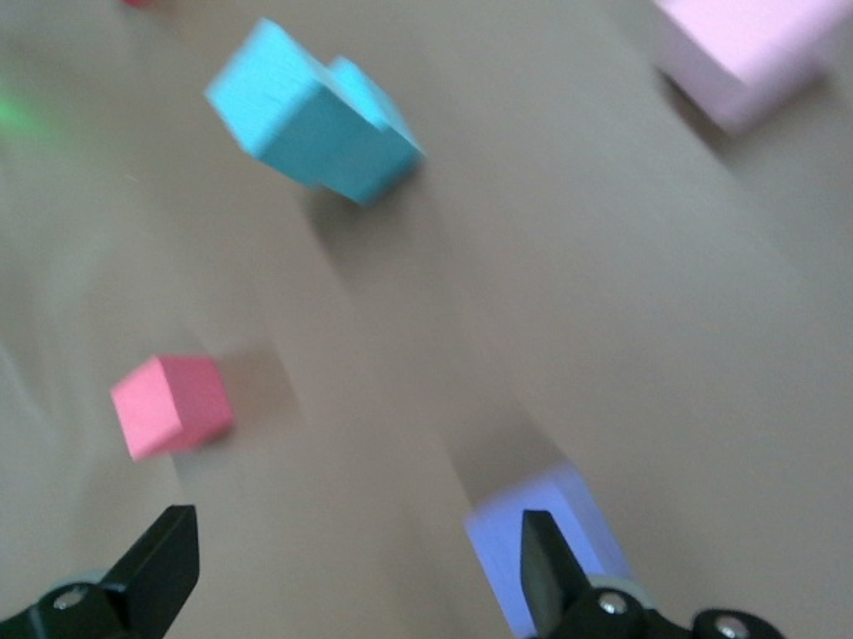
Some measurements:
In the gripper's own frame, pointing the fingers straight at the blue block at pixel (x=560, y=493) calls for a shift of 9.4 cm to the right and 4.3 cm down.
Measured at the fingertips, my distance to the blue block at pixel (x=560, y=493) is 15.4 cm.
